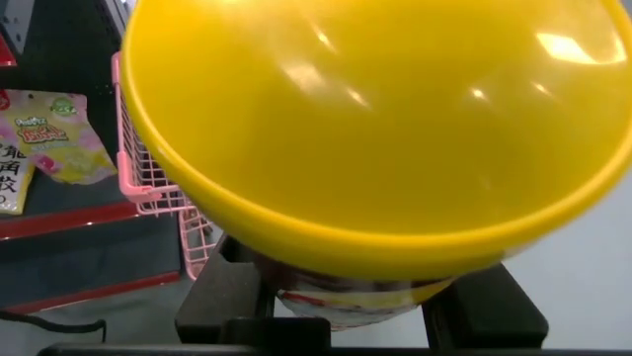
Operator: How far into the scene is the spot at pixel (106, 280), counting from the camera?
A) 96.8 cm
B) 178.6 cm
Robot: A
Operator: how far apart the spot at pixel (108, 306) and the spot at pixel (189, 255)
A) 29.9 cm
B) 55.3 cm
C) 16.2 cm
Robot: A
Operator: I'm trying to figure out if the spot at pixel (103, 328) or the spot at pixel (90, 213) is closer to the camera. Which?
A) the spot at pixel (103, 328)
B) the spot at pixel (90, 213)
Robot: B
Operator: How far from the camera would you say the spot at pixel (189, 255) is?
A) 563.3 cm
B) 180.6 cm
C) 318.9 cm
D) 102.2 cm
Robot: D
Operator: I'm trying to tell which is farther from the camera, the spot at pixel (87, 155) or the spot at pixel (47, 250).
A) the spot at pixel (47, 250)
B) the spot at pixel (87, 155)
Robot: A
